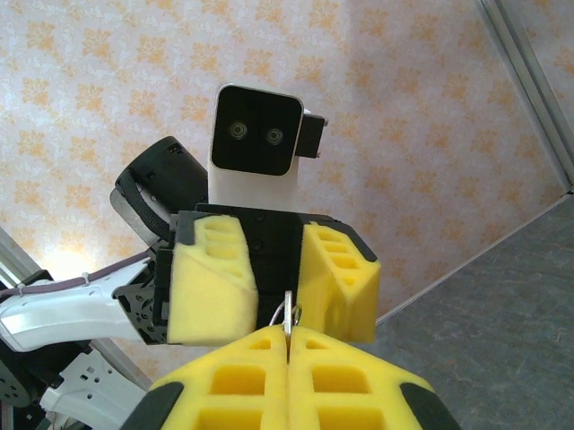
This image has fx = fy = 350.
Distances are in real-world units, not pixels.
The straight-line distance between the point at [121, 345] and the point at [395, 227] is 63.2 centimetres.
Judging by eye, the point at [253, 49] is 63.0 centimetres from the camera.
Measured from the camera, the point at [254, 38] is 62.6 centimetres away.
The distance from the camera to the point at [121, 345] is 74.6 centimetres.
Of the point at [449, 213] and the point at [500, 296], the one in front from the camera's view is the point at [500, 296].
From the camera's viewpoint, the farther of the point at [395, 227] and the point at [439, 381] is the point at [395, 227].
